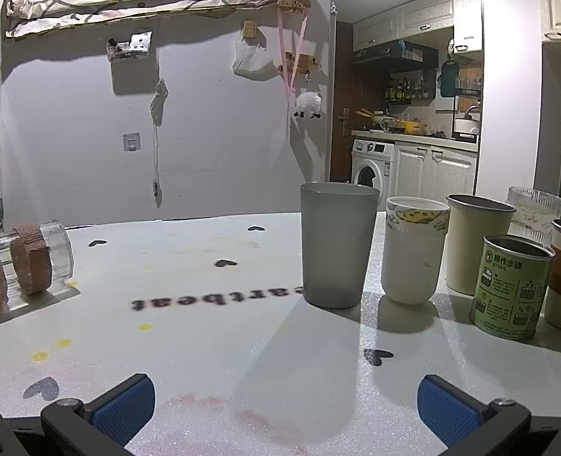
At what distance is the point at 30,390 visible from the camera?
0.227 metres

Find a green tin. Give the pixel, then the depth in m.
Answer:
[511, 294], 0.312 m

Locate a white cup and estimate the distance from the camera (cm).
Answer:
[414,248], 36.5 cm

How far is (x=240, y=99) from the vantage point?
49.99 inches

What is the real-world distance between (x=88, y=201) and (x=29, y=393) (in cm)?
110.3

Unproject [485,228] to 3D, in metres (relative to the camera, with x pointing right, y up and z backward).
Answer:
(0.217, 0.006, -0.384)

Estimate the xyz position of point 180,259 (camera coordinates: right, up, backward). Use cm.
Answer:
(-12.9, -3.8, -50.6)

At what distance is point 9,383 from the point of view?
0.230m

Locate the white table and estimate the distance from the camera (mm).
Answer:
(207, 322), 344 mm

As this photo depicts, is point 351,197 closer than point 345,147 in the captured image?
Yes

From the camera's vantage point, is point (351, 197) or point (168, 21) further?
point (168, 21)

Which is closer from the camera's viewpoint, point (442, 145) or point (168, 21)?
point (168, 21)

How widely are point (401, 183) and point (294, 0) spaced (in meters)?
1.824

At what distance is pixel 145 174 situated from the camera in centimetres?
124.7

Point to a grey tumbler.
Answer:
(337, 245)

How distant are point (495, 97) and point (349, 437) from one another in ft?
6.979

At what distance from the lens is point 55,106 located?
110.1 centimetres

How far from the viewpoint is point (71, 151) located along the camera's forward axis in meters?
1.156

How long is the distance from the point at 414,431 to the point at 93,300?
32.9 centimetres

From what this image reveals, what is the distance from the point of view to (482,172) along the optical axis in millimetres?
1989

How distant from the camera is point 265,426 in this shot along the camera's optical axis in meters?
0.217
